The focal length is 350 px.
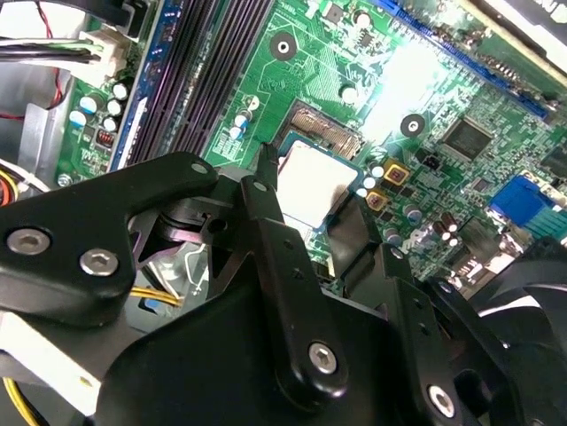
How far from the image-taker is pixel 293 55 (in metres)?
0.160

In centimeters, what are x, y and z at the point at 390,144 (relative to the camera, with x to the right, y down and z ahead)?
(5.6, -3.4, 18.2)

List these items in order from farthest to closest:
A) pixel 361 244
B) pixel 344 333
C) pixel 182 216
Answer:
pixel 361 244 > pixel 182 216 > pixel 344 333

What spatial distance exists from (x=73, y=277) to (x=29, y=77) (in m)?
0.173

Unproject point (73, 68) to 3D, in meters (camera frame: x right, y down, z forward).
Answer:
(-0.082, -0.055, 0.135)

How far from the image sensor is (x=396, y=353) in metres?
0.081

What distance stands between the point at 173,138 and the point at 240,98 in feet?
0.130

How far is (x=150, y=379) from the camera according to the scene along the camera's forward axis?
0.177 ft

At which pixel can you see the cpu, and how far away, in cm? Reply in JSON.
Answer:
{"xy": [310, 190], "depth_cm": 15.5}

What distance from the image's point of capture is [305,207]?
0.159 metres

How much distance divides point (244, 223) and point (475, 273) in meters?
0.181

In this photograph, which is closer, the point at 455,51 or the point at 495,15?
the point at 495,15

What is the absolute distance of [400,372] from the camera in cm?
7.5

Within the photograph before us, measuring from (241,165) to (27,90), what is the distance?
4.72 inches

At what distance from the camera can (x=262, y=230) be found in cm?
9.0

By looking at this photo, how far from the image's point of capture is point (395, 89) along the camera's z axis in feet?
0.549

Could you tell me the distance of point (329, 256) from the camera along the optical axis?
221mm

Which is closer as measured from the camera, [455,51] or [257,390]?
[257,390]
